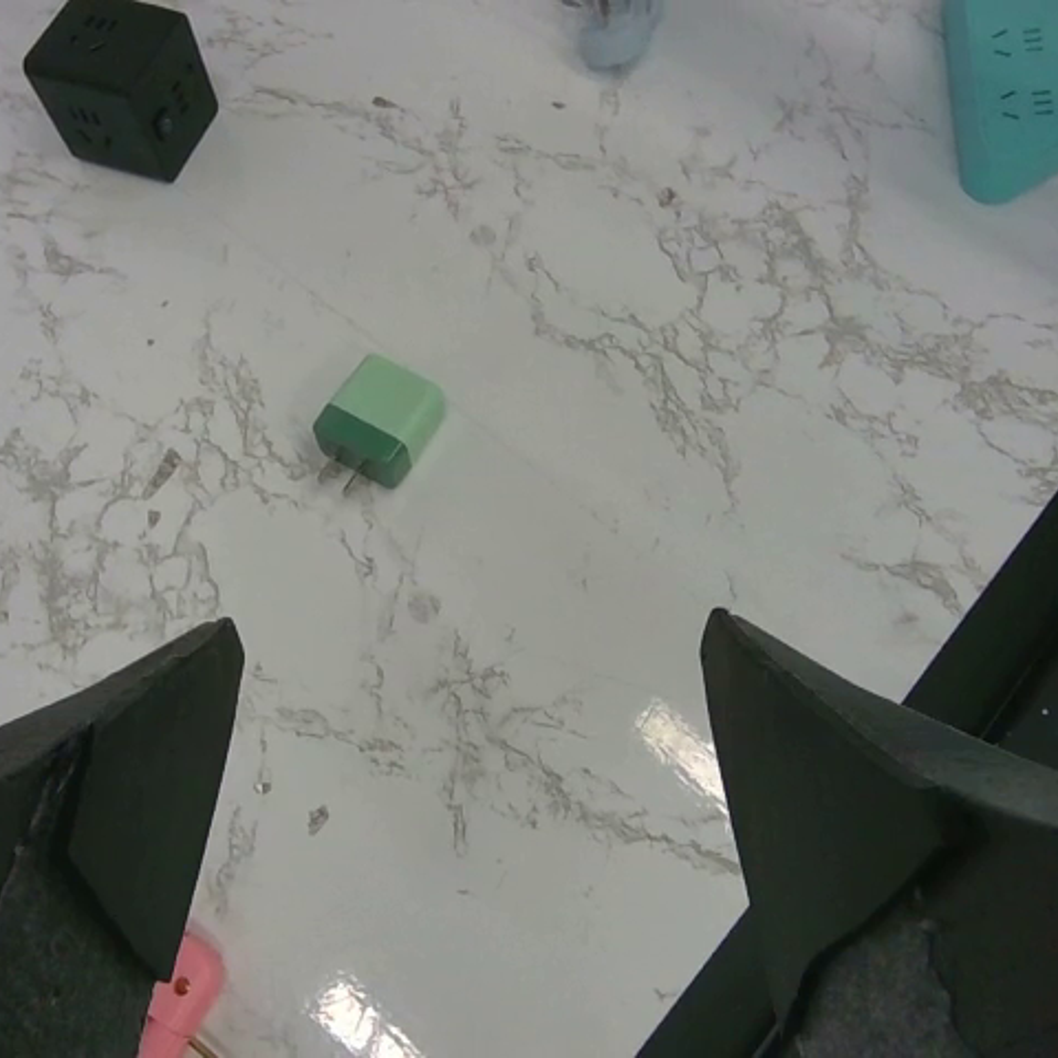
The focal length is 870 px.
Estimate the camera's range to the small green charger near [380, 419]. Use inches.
14.3 in
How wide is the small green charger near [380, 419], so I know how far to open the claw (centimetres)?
4.6 cm
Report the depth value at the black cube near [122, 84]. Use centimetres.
39.7 cm
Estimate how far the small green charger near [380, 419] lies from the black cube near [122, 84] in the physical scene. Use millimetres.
205 mm
